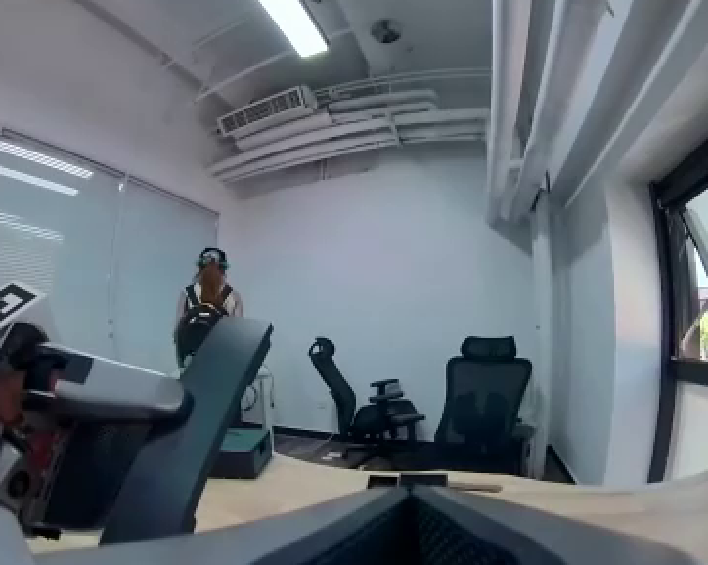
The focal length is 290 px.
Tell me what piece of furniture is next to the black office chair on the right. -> Another black office chair.
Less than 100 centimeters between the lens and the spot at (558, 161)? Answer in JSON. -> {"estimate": false}
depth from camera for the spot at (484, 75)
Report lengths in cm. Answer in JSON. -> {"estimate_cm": 199}
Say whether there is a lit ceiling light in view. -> Yes, there is.
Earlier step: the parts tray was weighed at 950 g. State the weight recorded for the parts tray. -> 950 g
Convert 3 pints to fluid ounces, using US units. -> 48 fluid ounces
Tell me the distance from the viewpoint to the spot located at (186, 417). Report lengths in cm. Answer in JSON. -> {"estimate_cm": 15}
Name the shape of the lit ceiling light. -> A long rectangle.
